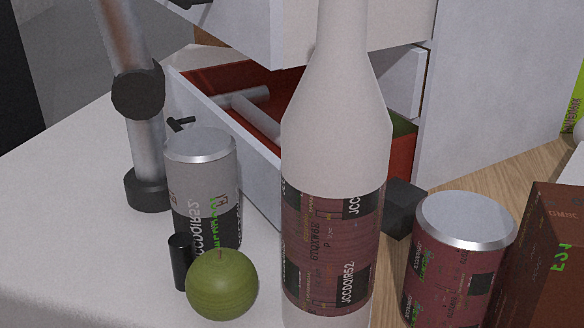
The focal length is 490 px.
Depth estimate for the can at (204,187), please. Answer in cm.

43.2

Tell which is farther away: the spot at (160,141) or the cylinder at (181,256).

spot at (160,141)

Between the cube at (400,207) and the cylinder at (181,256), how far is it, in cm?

21.8

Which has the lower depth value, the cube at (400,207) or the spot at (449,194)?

spot at (449,194)

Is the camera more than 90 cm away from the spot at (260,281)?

No.

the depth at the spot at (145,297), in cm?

44.4

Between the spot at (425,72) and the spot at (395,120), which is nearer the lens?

spot at (425,72)

